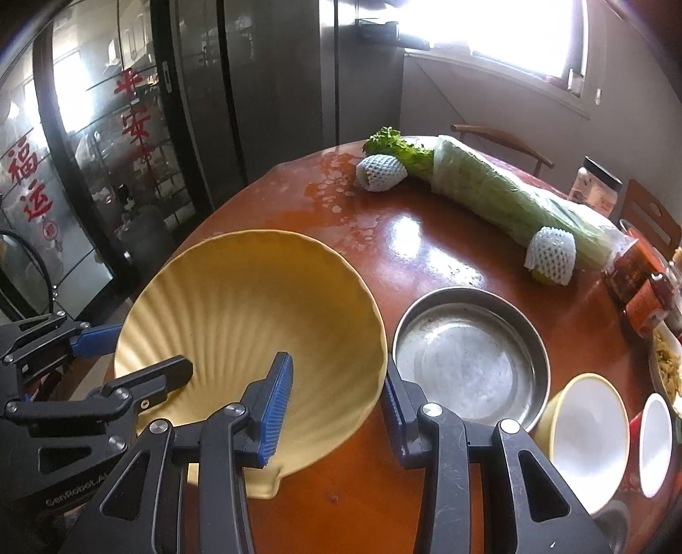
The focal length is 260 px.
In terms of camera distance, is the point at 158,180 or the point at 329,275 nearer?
the point at 329,275

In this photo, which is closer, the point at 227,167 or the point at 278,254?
the point at 278,254

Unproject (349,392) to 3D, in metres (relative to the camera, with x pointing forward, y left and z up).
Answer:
(0.112, -0.006, -0.045)

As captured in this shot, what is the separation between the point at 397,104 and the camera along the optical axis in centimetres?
100.7

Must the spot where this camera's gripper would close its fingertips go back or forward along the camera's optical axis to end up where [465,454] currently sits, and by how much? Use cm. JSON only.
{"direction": "back", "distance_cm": 7.4}

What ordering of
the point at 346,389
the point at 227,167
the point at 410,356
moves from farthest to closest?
1. the point at 227,167
2. the point at 410,356
3. the point at 346,389

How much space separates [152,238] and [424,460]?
4.849ft

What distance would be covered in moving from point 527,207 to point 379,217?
18.6 cm

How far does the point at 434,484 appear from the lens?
0.05 meters

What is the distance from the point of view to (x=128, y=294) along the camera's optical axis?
117.5cm

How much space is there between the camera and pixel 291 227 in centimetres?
29.7

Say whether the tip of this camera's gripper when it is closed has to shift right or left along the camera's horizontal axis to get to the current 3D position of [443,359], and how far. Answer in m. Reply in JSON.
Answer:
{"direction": "right", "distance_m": 0.084}

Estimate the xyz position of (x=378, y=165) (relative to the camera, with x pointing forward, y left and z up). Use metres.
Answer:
(0.314, -0.055, 0.164)

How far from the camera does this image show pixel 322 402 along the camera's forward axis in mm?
120

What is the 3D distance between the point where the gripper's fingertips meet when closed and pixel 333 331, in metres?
0.02

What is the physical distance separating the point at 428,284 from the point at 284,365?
17.8 centimetres

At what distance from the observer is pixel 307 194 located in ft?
1.13

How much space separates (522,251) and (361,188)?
241 mm

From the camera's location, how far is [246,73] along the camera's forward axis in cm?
68.0

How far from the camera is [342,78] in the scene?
2.130 ft

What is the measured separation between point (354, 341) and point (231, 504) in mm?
93

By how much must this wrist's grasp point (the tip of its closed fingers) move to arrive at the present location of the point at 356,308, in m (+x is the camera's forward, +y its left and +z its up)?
(0.000, -0.009, 0.028)

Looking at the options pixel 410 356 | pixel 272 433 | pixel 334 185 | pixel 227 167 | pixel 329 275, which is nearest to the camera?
pixel 272 433

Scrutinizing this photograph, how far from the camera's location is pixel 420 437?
7.1 centimetres

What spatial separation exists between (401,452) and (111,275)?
158.7 cm

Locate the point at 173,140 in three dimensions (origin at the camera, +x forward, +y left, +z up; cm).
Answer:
(119.3, 100.5, 93.2)

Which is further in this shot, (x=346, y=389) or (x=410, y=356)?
(x=410, y=356)
